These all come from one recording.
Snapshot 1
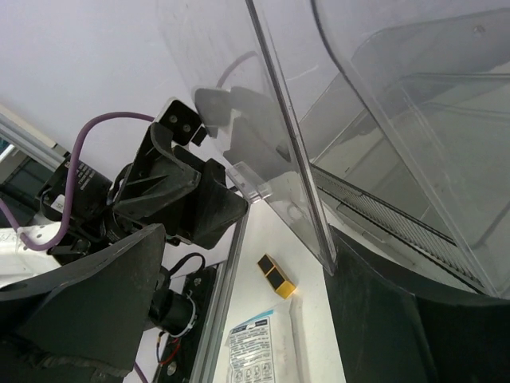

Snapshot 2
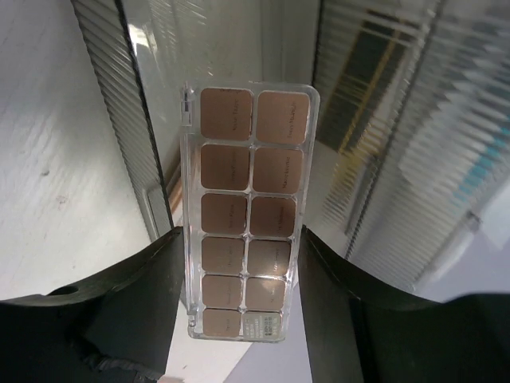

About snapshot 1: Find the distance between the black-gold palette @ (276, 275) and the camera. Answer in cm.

43.7

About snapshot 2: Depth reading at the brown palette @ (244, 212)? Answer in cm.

12.8

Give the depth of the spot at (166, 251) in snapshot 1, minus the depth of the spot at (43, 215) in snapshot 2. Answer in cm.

59.9

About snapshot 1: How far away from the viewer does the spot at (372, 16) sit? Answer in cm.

42.6

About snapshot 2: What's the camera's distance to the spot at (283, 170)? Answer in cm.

12.2

